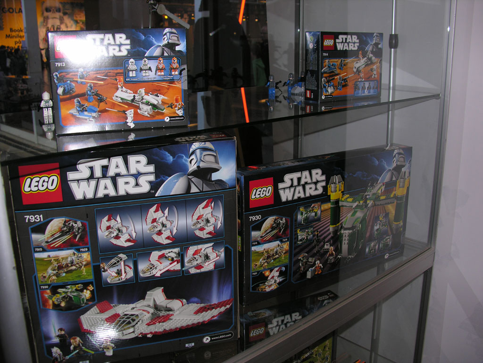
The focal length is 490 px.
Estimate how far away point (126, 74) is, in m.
0.69
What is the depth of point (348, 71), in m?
1.06
